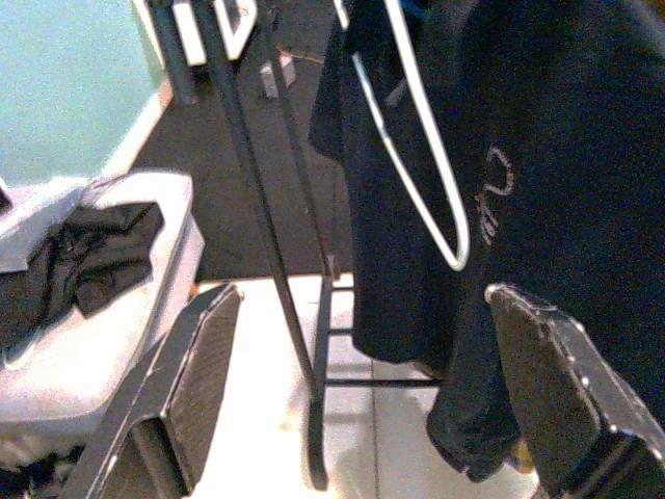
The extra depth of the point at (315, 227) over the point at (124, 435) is 0.803 m.
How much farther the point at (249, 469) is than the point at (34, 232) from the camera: 0.183 m.
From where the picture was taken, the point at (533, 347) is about 0.088 m away.
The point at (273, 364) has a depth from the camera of 1.014 m.
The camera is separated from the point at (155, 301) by 0.772 m.
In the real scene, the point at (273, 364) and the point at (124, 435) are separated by 0.988 m, point to point.
